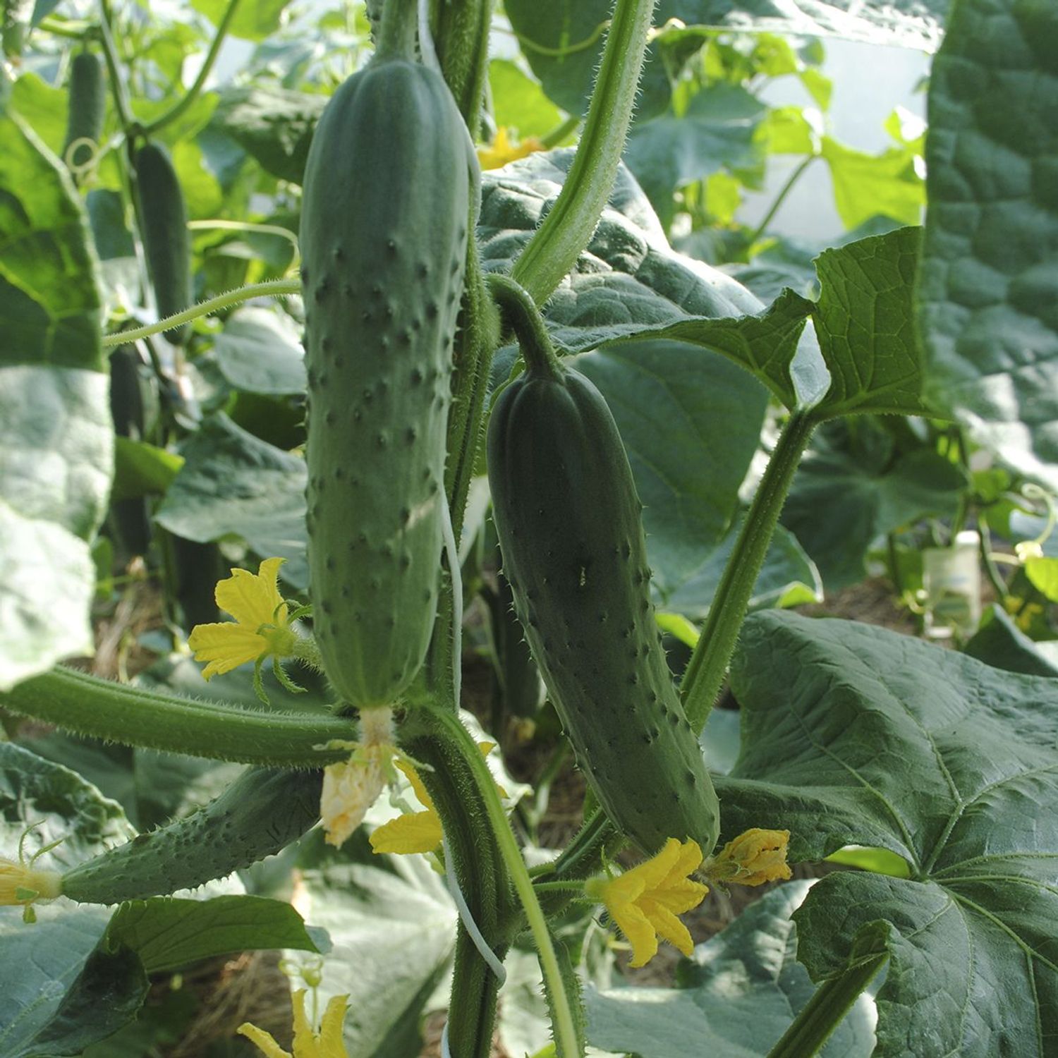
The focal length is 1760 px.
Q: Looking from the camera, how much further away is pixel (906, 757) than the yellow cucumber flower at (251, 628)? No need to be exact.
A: about 8 cm
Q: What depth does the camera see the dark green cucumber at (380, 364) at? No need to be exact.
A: about 33 cm
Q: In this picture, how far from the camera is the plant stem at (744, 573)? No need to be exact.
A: about 47 cm
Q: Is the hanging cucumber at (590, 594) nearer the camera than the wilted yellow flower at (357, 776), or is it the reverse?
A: the wilted yellow flower
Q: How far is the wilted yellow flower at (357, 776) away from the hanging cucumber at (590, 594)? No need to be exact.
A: about 8 cm
